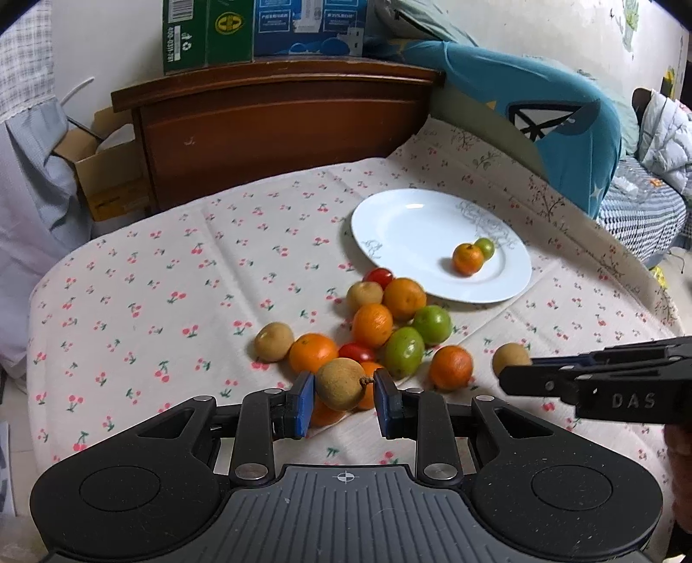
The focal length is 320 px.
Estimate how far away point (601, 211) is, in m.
0.393
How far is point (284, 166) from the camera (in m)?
0.449
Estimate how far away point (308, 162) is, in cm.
46.1
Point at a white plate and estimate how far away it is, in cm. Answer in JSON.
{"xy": [409, 231], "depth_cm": 34.9}
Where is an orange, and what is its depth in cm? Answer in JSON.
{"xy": [373, 323], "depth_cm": 22.4}
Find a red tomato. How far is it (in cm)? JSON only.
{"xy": [380, 276], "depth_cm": 26.7}
